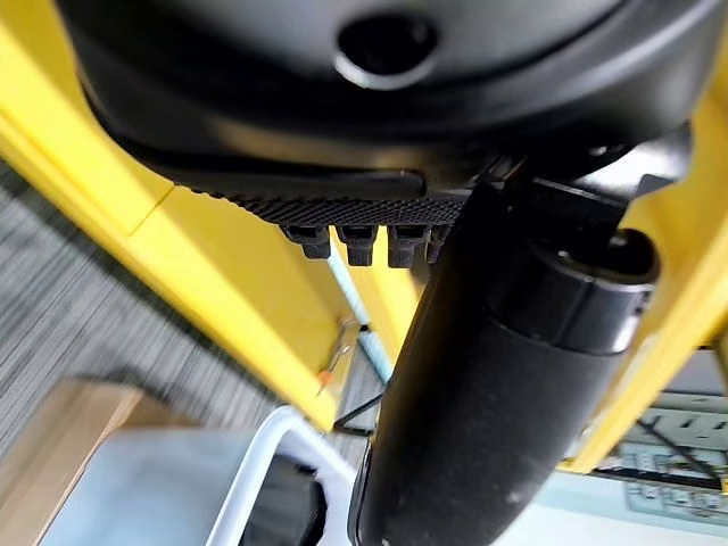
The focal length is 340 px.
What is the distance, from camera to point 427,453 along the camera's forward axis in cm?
7.9

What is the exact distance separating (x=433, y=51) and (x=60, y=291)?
0.824 metres

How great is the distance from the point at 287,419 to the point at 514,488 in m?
0.463

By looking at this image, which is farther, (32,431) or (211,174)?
(32,431)

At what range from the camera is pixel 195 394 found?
91.8 centimetres

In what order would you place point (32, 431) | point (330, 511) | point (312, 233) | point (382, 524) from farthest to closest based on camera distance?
point (330, 511) → point (32, 431) → point (312, 233) → point (382, 524)

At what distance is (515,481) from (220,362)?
1062 mm

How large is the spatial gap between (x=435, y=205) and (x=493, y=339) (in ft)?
0.113

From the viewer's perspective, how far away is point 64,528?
42.2cm

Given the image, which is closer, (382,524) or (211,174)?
(211,174)

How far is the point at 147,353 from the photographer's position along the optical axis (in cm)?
78.7

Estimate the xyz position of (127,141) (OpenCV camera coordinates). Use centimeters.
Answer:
(-4.2, -2.4, 5.7)

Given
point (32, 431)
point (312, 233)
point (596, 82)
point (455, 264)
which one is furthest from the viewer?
point (32, 431)

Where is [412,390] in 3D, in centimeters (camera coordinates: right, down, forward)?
(0.7, 2.4, 7.9)

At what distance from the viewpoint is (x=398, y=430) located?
84 millimetres

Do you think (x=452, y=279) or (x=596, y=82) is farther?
(x=452, y=279)

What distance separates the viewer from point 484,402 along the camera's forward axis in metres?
0.070

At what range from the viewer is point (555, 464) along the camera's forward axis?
3.01 inches

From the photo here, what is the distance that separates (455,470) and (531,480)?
0.67 inches

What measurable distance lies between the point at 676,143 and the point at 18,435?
2.743ft

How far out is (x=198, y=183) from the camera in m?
0.065

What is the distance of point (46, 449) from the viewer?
1.659 ft

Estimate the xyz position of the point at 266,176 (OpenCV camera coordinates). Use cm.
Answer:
(-2.1, -2.0, 6.3)
